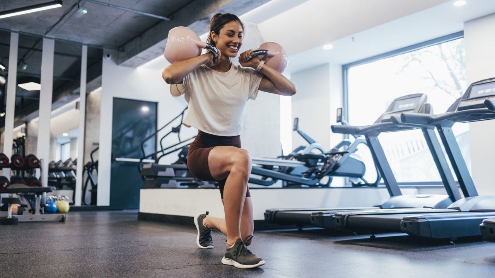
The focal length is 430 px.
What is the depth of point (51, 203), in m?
6.137
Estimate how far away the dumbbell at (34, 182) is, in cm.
572.7
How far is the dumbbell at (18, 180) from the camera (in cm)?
556.2
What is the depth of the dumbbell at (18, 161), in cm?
580.1
